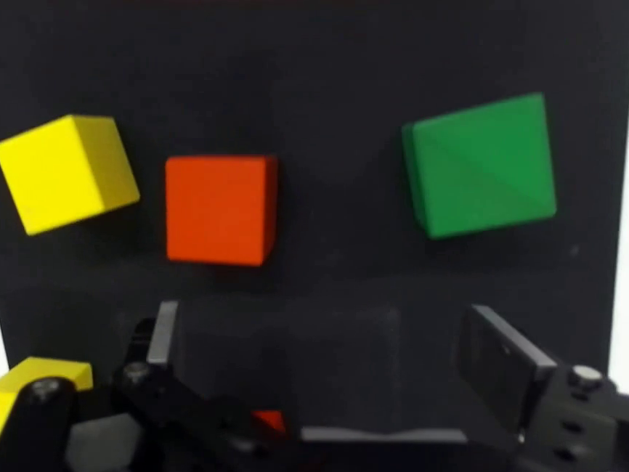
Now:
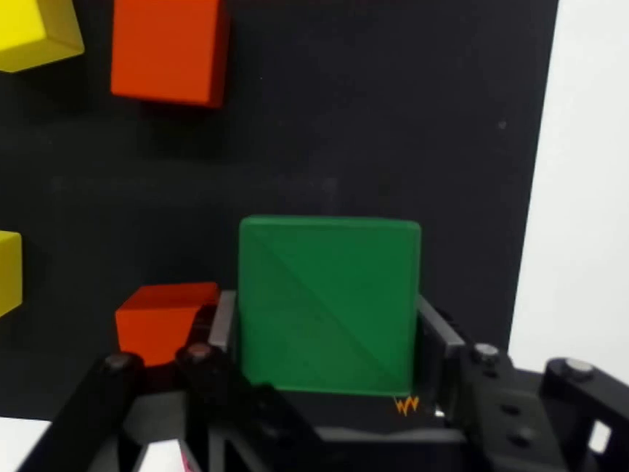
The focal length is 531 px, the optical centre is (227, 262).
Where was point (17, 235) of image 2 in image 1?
[87, 365]
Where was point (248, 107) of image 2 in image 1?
[302, 243]
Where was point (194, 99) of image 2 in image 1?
[248, 260]
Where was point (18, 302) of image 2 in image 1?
hidden
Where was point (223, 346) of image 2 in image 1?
on the gripper
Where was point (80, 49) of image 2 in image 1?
[136, 196]
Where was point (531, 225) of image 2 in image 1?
[617, 351]
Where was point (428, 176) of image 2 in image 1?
[497, 303]
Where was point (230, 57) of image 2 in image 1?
[281, 197]
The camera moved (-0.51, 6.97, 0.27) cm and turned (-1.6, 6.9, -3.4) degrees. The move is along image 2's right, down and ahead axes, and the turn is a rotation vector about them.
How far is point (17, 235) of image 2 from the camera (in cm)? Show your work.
In image 1: (87, 365)
Lens distortion: small
Corrected for the turn = (87, 365) rotated by (1.6, -6.9, 3.4) degrees = (11, 343)
Disparity in y = 343 - 235 = 108 px
Pixels from centre = 343 - 262 = 81 px
Depth = (focal length · move down - pixels from centre · move ahead) / disparity = (531 · 6.97 - 81 · 0.27) / 108 = (3701.07 - 21.87) / 108 = 3679.2 / 108 = 34.1 cm
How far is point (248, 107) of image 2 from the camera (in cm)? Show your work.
In image 1: (302, 243)
Lens distortion: small
Corrected for the turn = (302, 243) rotated by (1.6, -6.9, 3.4) degrees = (239, 231)
Disparity in y = 231 - 107 = 124 px
Pixels from centre = 231 - 262 = -31 px
Depth = (focal length · move down - pixels from centre · move ahead) / disparity = (531 · 6.97 - (-31) · 0.27) / 124 = (3701.07 - (-8.37)) / 124 = 3709.44 / 124 = 29.9 cm
